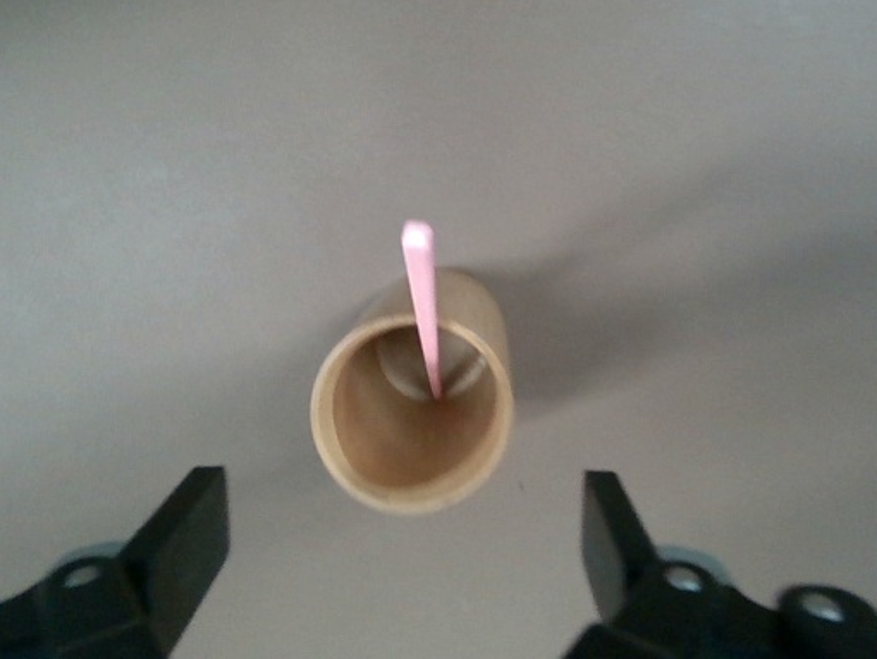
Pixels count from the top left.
- fingertips to the tan cup near <410, 453> under 30 cm? Reply YES or NO.
- YES
